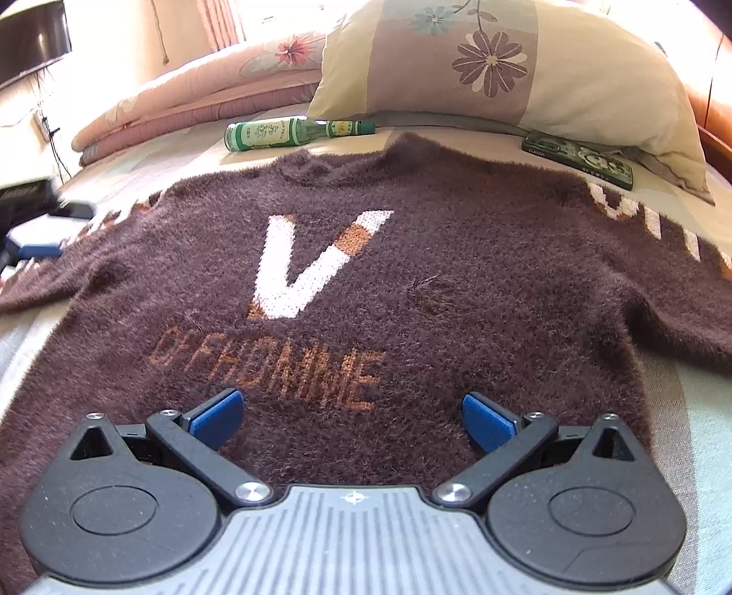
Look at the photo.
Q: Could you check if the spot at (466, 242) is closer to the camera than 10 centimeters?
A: no
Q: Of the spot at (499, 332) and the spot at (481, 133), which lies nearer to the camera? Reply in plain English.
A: Of the spot at (499, 332) and the spot at (481, 133), the one in front from the camera's view is the spot at (499, 332).
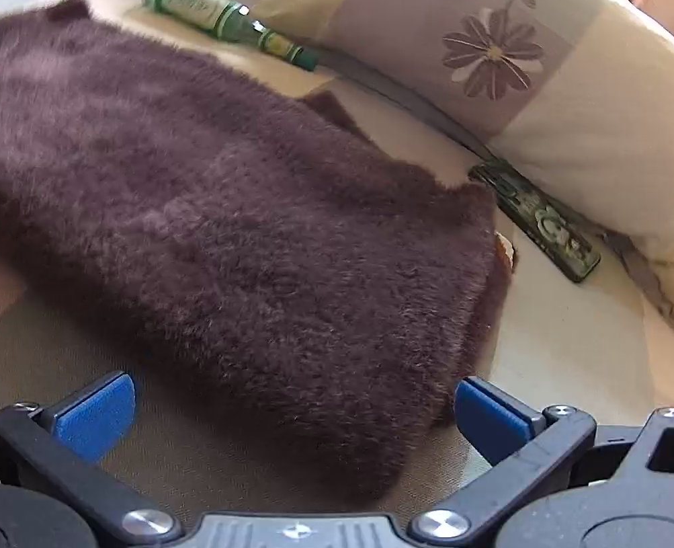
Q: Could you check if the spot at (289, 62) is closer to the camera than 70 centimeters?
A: yes
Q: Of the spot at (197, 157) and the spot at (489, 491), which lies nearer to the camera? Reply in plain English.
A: Of the spot at (197, 157) and the spot at (489, 491), the one in front from the camera's view is the spot at (489, 491).
